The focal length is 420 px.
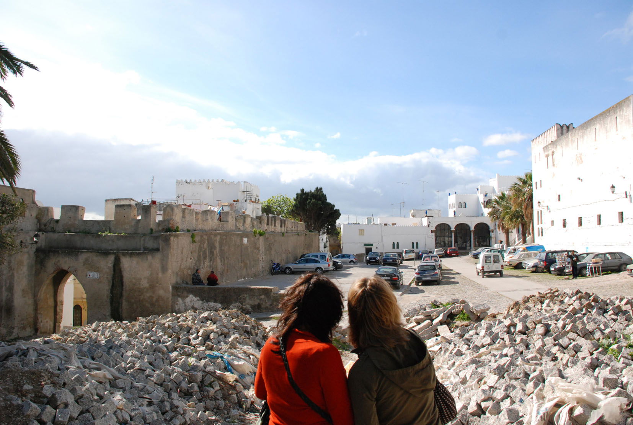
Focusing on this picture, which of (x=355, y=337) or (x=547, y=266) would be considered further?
(x=547, y=266)

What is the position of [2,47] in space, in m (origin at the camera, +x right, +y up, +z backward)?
(-7.67, 4.03, -10.13)

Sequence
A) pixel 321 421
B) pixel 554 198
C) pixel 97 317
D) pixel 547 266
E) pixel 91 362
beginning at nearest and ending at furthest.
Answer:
pixel 321 421 → pixel 91 362 → pixel 97 317 → pixel 547 266 → pixel 554 198

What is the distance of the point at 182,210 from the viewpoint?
1573cm

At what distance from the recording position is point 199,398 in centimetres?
598

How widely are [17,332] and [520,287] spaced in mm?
20870

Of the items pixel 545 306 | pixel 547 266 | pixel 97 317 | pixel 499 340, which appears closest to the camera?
pixel 499 340

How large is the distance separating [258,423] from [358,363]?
3.12 ft

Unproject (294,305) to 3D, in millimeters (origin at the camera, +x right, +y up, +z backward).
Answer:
(-136, -587, -2615)

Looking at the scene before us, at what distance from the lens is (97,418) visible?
4.50 metres

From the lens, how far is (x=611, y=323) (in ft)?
22.7

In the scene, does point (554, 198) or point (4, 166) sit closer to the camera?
point (4, 166)

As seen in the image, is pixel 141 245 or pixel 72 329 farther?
pixel 141 245

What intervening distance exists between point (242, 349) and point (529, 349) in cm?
502

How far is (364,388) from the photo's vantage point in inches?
89.7

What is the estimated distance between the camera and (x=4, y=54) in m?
10.1

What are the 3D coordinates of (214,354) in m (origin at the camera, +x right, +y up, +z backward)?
(-1.78, -2.47, -7.24)

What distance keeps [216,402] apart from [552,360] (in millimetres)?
4978

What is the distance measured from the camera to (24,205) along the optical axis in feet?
41.9

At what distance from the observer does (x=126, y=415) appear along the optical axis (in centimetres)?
476

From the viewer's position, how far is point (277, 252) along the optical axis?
1091 inches

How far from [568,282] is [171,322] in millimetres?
19147

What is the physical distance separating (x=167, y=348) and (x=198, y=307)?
23.3 feet
